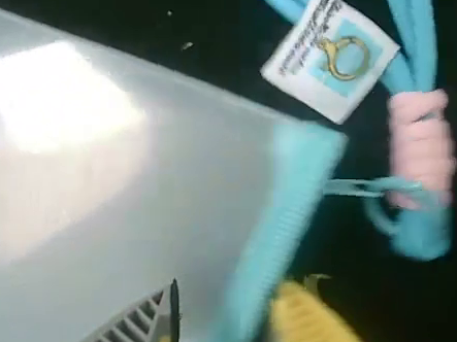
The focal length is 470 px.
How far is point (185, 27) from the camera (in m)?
0.168
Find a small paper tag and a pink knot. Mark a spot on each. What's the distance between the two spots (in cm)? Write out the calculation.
Small paper tag: pixel (335, 54), depth ≈ 15.5 cm
Pink knot: pixel (422, 158), depth ≈ 14.9 cm
Difference across the image ≈ 4.4 cm
Depth difference = 15.5 - 14.9 = 0.6 cm
Straight-line distance = √(difference across the image² + depth difference²) = √(4.4² + 0.6²) = 4.4 cm
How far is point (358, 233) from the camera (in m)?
0.155
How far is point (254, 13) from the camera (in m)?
0.161
